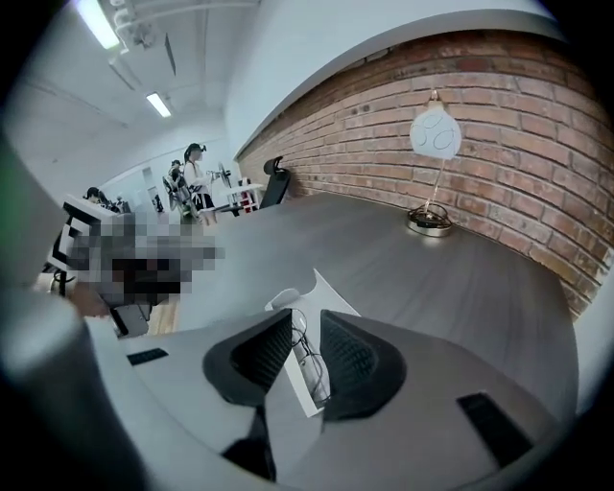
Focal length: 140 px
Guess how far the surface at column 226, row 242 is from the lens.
18.1 in
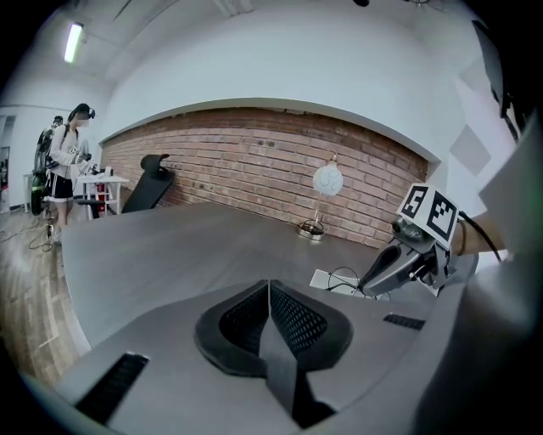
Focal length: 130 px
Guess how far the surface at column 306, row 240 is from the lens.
22.1 in
